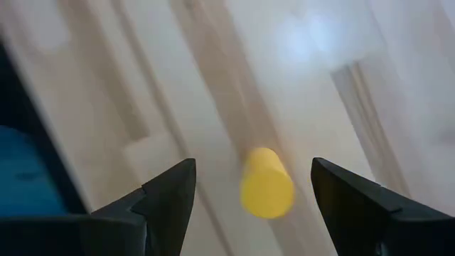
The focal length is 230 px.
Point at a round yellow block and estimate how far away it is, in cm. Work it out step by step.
Position in the image: (266, 183)
Opposite edges: (240, 183), (293, 183)
Apparent size = 293 - 240 = 53 px
Real size: about 2.7 cm
Depth = focal length * real size / apparent size = 230 * 2.7 / 53 = 11.7 cm
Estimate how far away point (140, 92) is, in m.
0.188
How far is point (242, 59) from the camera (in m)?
0.176
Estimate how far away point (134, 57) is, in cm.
18.6
